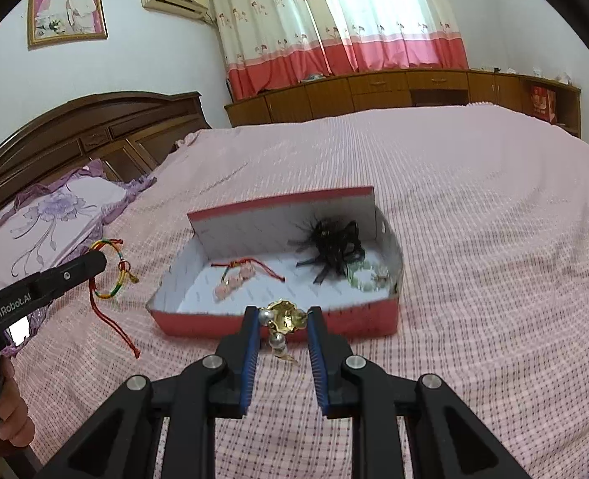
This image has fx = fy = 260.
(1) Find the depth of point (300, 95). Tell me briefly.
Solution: Maybe 6.4 ft.
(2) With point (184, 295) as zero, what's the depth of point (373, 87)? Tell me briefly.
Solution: 4.8 ft behind.
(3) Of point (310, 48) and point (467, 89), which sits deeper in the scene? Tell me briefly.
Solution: Point (310, 48) is the farther one.
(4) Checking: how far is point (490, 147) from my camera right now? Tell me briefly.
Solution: Depth: 1.6 ft.
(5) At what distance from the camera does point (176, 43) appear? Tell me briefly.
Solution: Looks like 4.5 ft.
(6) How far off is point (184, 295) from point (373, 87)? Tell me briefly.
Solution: Around 7.1 ft, point to point.
